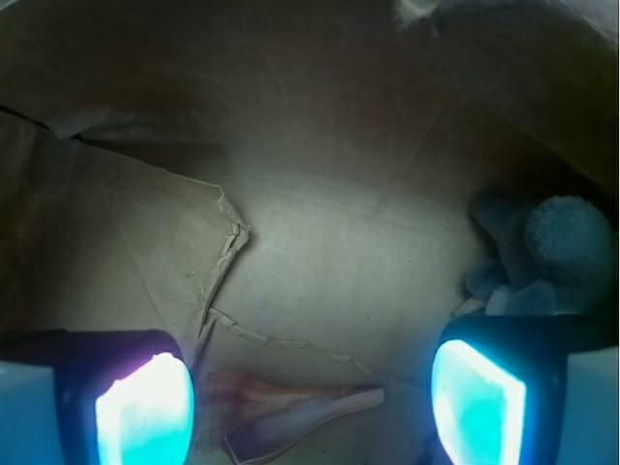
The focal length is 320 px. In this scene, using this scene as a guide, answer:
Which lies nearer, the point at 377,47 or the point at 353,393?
the point at 377,47

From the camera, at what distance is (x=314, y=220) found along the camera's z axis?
133 millimetres

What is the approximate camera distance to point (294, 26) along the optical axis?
76 millimetres

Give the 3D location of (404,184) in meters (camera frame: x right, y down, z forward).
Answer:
(0.043, -0.021, 0.125)

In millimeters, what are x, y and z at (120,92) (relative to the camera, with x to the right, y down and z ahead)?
(-60, -50, 107)

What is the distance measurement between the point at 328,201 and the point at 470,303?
6.8 cm

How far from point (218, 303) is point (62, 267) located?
0.233ft

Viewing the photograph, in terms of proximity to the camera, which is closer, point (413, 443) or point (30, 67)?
point (30, 67)

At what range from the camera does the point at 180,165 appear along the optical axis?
137 mm

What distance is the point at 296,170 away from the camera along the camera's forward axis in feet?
0.43

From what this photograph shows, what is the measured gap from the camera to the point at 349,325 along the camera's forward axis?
0.13m

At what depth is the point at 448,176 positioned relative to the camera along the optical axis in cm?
11.8

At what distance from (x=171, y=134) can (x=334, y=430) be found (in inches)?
5.32

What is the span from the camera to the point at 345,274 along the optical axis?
0.426 ft

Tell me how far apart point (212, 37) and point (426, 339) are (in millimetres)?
127

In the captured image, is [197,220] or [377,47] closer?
[377,47]

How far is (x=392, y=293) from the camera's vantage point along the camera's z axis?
5.02 inches

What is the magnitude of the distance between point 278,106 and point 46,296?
0.411 ft

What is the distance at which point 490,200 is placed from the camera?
0.11 meters

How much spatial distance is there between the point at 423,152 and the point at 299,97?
4.7cm

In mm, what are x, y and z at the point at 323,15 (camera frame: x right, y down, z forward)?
(7, -51, 72)
